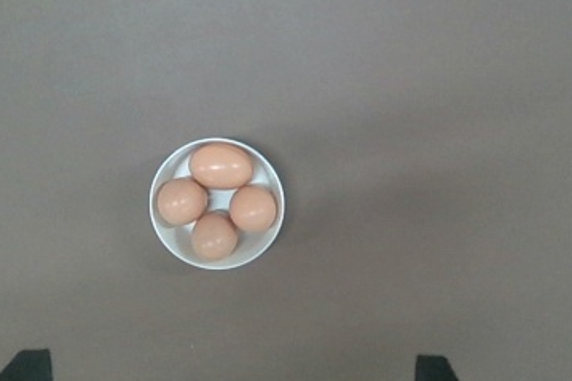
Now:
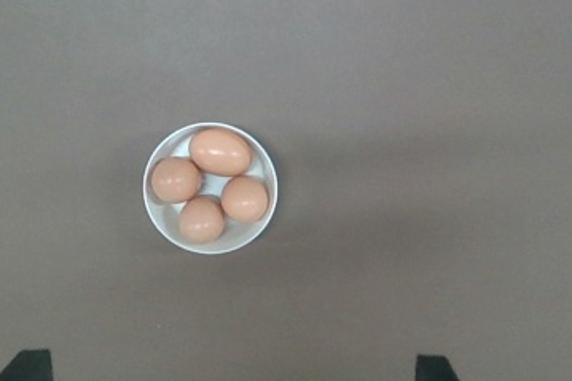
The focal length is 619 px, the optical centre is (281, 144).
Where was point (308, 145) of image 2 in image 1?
[307, 144]
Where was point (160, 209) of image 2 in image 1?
[171, 232]
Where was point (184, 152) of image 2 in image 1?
[185, 172]
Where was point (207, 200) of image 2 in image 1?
[216, 215]
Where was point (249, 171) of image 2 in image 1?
[253, 180]
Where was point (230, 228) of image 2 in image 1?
[243, 240]
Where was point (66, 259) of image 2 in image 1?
[88, 296]
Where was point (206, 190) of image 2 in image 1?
[213, 206]
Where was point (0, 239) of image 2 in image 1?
[21, 288]
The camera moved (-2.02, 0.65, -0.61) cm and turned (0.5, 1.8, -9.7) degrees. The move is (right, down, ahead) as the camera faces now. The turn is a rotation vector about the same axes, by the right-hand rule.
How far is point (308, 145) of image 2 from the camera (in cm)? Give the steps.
Same point in image 1: (307, 144)
Lens distortion: small
Corrected for the turn = (307, 144) rotated by (-0.5, -1.8, 9.7) degrees = (287, 152)
Parallax in x = 287 - 308 = -21 px
Pixels from centre = 287 - 281 = 6 px
Depth = (focal length * move right - pixels from centre * move ahead) / parallax = (619 * (-2.02) - 6 * (-0.61)) / (-21) = (-1250.38 - (-3.66)) / (-21) = -1246.72 / (-21) = 59.4 cm
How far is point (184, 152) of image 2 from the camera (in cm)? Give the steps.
Same point in image 1: (185, 172)
Lens distortion: small
Corrected for the turn = (185, 172) rotated by (-0.5, -1.8, 9.7) degrees = (161, 159)
Parallax in x = 161 - 184 = -23 px
Pixels from centre = 161 - 281 = -120 px
Depth = (focal length * move right - pixels from centre * move ahead) / parallax = (619 * (-2.02) - (-120) * (-0.61)) / (-23) = (-1250.38 - 73.2) / (-23) = -1323.58 / (-23) = 57.5 cm
